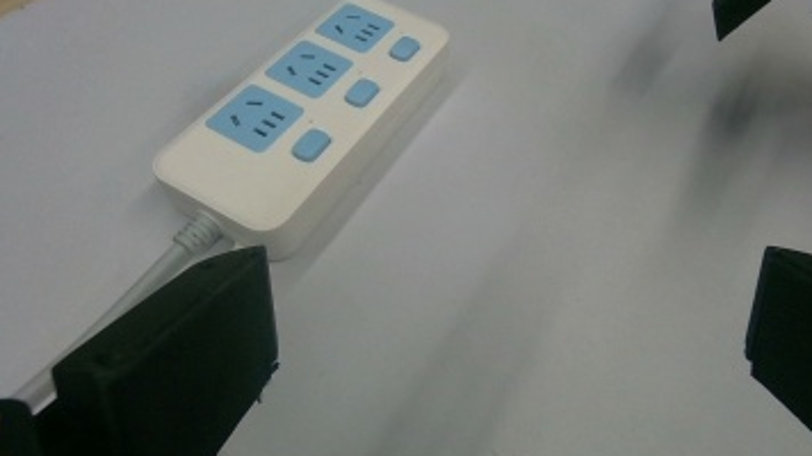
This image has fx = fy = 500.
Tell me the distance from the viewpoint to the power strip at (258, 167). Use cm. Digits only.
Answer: 22.3
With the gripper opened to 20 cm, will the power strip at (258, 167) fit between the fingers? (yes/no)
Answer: Yes.
